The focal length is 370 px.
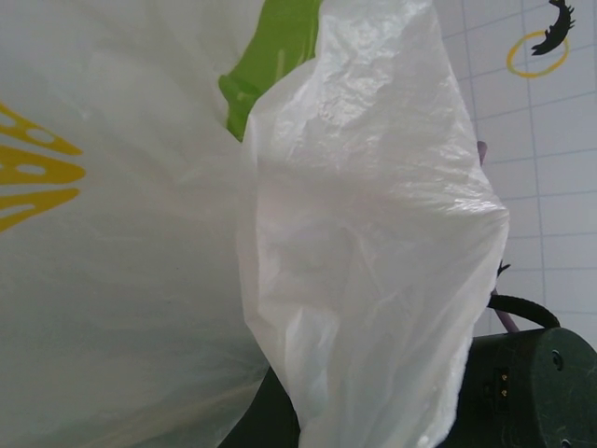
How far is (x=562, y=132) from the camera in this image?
0.57 m

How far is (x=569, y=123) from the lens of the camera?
22.03 inches

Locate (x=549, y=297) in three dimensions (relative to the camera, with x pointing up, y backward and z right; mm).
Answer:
(-124, -628, 438)

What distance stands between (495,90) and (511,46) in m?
0.07

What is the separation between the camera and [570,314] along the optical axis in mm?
619

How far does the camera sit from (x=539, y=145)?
1.916 feet

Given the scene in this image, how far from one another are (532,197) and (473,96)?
19.5cm

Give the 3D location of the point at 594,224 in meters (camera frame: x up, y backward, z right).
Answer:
(0.002, -0.572, 0.471)

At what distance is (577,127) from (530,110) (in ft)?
0.23

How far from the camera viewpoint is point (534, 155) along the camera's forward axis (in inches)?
23.22

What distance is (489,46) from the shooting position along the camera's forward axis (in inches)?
23.04

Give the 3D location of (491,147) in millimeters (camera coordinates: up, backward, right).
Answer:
(132, -617, 330)

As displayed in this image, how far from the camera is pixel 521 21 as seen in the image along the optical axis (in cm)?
55.8

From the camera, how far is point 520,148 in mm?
598

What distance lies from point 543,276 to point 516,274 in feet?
0.13

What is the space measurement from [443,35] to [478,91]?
11.2 cm

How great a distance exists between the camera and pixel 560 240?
0.60 metres
